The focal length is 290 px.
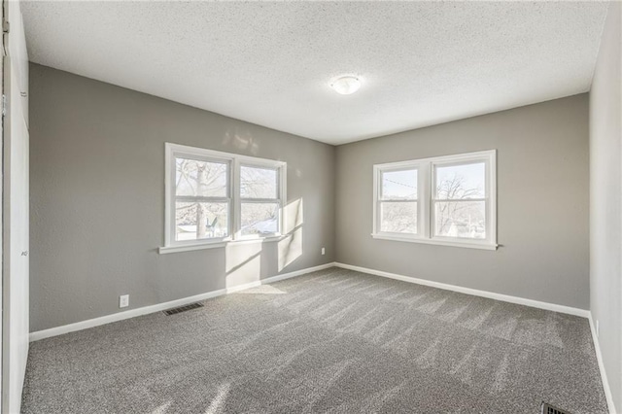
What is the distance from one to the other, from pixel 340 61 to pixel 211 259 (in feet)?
9.57

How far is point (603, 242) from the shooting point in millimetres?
2217

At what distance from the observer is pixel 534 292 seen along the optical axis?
143 inches

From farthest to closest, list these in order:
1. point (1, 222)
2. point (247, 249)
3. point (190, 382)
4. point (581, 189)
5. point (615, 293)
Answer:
point (247, 249) > point (581, 189) > point (190, 382) > point (615, 293) > point (1, 222)

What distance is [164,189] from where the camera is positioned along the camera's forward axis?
3.50 metres

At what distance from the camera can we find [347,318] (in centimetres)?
327

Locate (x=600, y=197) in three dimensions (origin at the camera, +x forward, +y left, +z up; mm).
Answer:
(2361, -2331, 74)

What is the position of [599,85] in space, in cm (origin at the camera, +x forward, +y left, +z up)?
(242, -238, 101)

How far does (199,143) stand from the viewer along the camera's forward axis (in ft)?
12.6

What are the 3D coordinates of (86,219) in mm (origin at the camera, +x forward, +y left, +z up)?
(2943, 2252, -122)

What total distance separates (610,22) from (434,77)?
124cm

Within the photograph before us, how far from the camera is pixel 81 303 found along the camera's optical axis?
2.90m

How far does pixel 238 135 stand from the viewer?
4297 mm

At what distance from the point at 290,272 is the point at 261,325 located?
2.00 metres

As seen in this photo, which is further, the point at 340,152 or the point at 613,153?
the point at 340,152

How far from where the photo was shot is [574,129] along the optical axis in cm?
337

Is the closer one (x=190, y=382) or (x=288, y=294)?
(x=190, y=382)

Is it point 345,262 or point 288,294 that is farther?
point 345,262

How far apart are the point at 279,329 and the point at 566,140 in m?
3.90

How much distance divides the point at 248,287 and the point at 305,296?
0.97m

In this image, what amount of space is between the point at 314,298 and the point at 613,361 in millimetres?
2807

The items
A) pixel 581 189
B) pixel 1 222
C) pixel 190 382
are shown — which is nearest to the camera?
pixel 1 222

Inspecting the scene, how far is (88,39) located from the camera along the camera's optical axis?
2.31m
